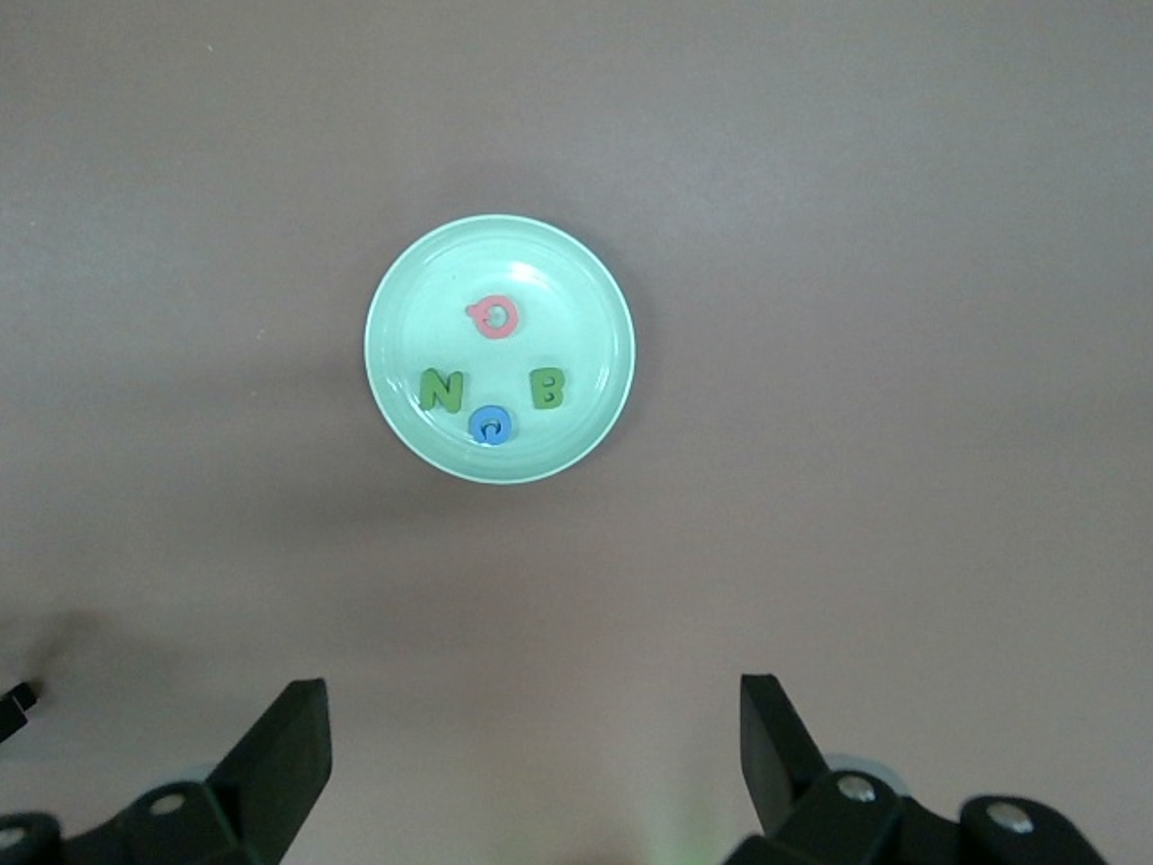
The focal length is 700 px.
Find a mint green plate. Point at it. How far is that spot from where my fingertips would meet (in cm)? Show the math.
Where the fingertips would meet: at (534, 689), depth: about 16.4 cm
Mint green plate: at (498, 334), depth: about 52.8 cm
Forward = object depth - fingertip depth = 52.8 - 16.4 = 36.4 cm
Right of the fingertips: about -5.2 cm
Down from the fingertips: about -13.6 cm
Total distance = sqrt(forward^2 + right^2 + down^2) = sqrt(36.4^2 + (-5.2)^2 + (-13.6)^2) = 39.2 cm
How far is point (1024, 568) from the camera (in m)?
0.593
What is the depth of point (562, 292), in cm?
52.3
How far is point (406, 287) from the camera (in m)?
0.512
